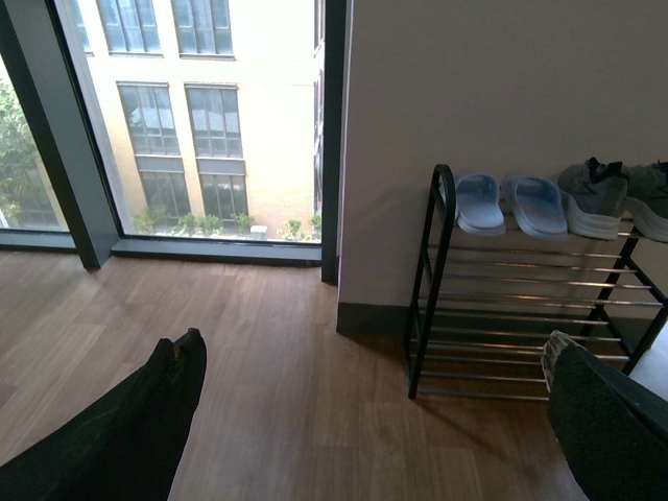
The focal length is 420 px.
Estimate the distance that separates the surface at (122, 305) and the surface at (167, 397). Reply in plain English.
Estimated: 1.35 meters.
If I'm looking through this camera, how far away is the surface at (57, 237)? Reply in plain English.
I'd say 1.60 meters.
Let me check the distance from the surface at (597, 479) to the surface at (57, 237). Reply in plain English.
Somewhere around 1.89 meters.
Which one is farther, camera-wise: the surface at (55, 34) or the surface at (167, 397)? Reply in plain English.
The surface at (55, 34) is farther.
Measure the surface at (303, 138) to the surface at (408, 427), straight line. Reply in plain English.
Approximately 0.94 meters.
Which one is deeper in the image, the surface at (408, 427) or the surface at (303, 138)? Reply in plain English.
I think the surface at (303, 138).
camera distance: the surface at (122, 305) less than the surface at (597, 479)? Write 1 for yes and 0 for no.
0
